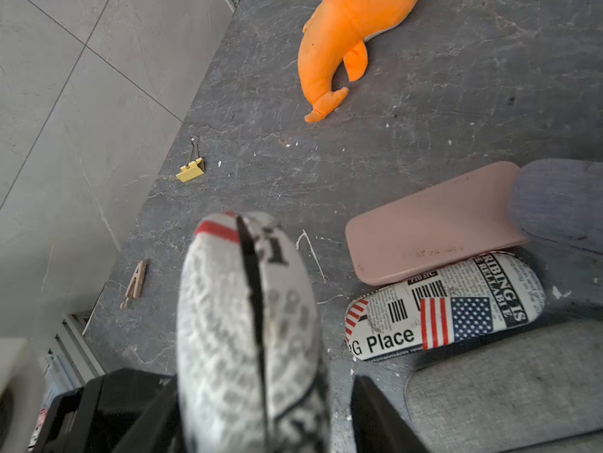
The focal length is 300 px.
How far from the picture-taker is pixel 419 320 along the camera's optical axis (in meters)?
0.275

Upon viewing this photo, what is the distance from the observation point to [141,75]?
1.789 ft

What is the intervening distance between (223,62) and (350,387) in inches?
21.74

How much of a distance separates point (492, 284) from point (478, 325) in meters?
0.033

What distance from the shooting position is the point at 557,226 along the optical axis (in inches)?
9.24

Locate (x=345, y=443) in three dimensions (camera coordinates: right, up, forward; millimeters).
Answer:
(41, -197, 307)

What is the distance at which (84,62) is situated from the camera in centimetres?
46.7

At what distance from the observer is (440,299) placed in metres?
0.274

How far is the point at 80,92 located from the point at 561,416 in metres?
0.692

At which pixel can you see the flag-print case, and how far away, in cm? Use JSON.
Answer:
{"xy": [446, 311], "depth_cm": 26.7}

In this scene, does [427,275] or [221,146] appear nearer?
[427,275]

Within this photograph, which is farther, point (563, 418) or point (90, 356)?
point (90, 356)

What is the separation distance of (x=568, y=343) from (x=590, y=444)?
0.057 m

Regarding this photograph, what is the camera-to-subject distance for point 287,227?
0.402m

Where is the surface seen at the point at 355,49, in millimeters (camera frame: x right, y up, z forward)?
(69, 218, 398)

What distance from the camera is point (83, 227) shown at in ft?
1.779

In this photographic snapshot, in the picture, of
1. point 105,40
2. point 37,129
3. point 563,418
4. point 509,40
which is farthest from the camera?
point 105,40

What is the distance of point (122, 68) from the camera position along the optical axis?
20.30 inches
